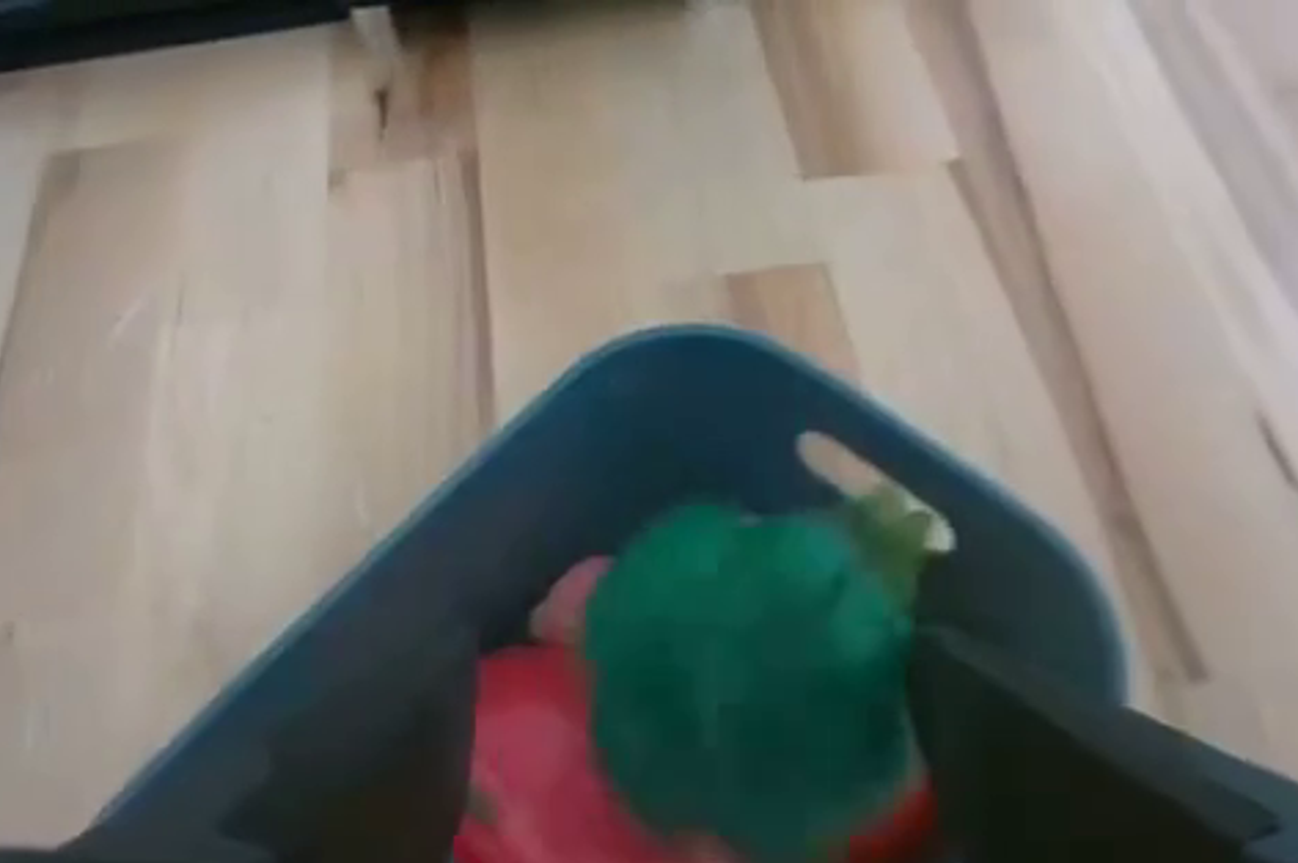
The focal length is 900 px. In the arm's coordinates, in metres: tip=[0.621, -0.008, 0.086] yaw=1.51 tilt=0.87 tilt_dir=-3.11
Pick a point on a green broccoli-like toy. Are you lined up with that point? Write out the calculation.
Green broccoli-like toy: pixel (743, 674)
Where the gripper would land, going straight down: (710, 672)
Gap right in the picture: about 0.004 m
Gap up in the picture: about -0.001 m
Picture right, in the arm's axes = (cos(yaw), sin(yaw)) = (cos(1.51), sin(1.51)) = (0.061, 0.998)
Picture up, in the arm's axes = (-sin(yaw), cos(yaw)) = (-0.998, 0.061)
Move = gap right * picture right + gap up * picture up = 0.004 * (0.061, 0.998) + (-0.001) * (-0.998, 0.061) = (0.001, 0.004) m
New position = tip + move = (0.621, -0.008) + (0.001, 0.004) = (0.622, -0.004) m
Distance to move = sqrt(0.001^2 + 0.004^2) = 0.004 m
Lined up (within 0.02 m)? 0.004 < 0.02, so yes
